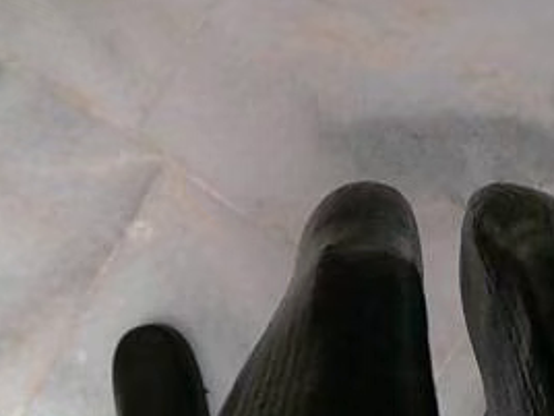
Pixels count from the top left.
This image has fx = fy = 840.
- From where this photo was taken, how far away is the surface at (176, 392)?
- 653 millimeters
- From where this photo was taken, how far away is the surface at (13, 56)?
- 752 millimeters
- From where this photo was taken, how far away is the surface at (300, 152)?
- 678 millimeters
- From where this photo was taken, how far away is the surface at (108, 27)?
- 732 millimeters
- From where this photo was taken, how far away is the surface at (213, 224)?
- 687 millimeters
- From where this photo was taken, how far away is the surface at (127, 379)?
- 669 millimeters
